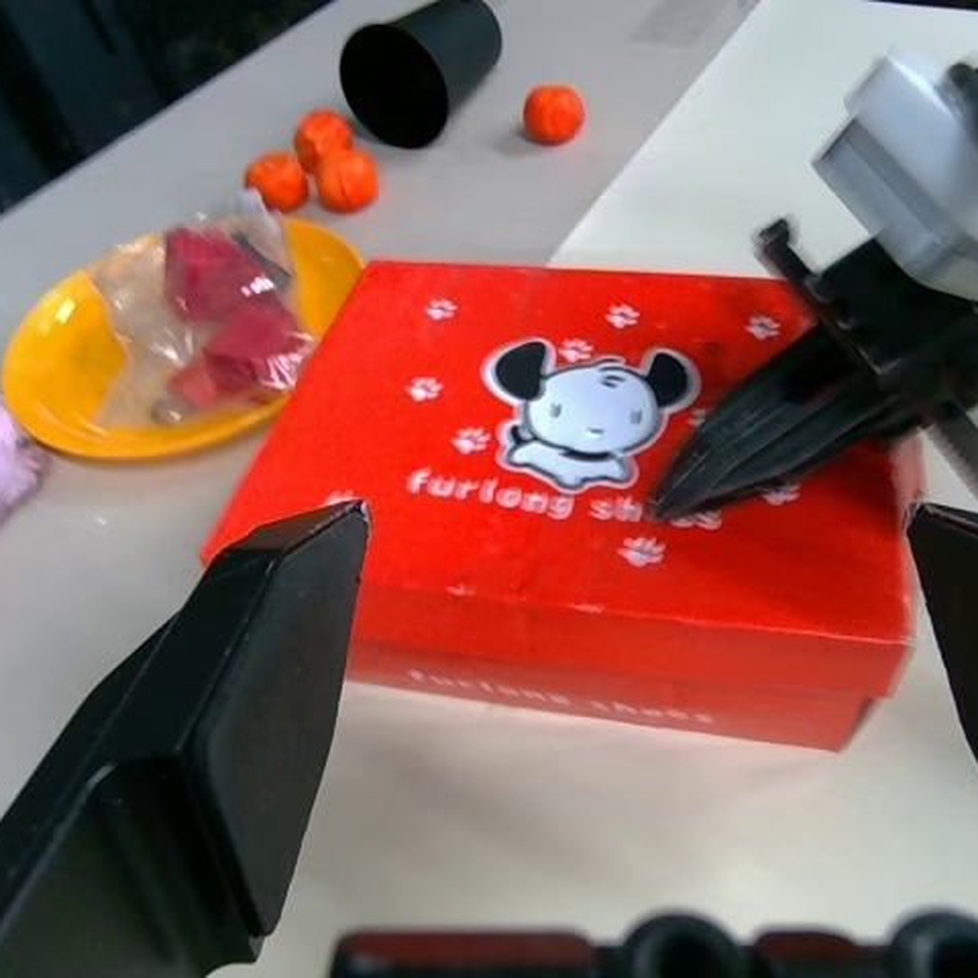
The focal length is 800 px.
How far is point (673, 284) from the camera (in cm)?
30.7
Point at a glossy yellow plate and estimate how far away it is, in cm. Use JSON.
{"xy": [66, 367], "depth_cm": 41.4}
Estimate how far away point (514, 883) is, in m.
0.255
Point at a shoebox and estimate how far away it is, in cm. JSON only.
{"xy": [595, 490], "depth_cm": 24.7}
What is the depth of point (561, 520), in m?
0.241
